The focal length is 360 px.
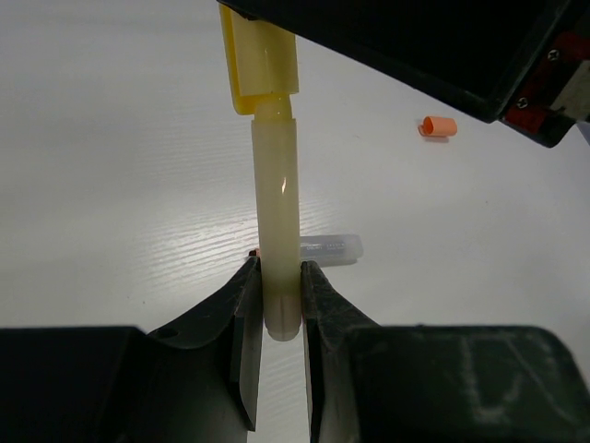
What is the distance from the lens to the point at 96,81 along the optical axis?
12.00 inches

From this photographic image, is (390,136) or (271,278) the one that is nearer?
(271,278)

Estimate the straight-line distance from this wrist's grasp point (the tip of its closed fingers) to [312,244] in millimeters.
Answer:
156

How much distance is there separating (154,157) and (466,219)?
1.066ft

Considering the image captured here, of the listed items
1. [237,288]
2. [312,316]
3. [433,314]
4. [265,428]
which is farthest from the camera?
[433,314]

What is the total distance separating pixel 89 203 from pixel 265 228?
20.6cm

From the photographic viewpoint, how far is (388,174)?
381 millimetres

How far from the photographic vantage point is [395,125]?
415 mm

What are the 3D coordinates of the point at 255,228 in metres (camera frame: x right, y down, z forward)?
(-0.035, 0.001, 0.304)

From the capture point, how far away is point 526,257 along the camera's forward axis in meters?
0.407

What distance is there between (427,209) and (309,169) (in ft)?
0.445

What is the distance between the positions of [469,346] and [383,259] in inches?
12.21

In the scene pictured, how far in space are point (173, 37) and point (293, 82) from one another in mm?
307

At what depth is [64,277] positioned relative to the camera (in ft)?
0.790

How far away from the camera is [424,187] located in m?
0.392

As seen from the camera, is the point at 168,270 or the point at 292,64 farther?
the point at 168,270

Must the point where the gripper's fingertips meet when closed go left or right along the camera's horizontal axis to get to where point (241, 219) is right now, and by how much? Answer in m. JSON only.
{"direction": "left", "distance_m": 0.041}

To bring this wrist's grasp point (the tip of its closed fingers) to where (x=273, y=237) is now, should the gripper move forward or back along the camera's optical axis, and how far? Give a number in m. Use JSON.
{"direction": "back", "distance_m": 0.031}

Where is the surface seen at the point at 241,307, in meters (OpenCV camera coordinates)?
(-0.014, 0.021, 0.093)

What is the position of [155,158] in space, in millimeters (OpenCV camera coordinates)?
(-117, -57, 297)

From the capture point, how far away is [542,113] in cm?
7.8

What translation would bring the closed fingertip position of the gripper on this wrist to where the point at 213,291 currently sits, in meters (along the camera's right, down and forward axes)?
(-0.057, 0.032, 0.122)

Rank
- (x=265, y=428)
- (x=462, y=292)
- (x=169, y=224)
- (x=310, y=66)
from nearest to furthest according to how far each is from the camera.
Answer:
(x=265, y=428) < (x=169, y=224) < (x=462, y=292) < (x=310, y=66)

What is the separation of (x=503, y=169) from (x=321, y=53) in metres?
0.270

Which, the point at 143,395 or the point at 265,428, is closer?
the point at 143,395

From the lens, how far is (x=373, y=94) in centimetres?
42.3

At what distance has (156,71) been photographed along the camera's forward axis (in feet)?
1.082
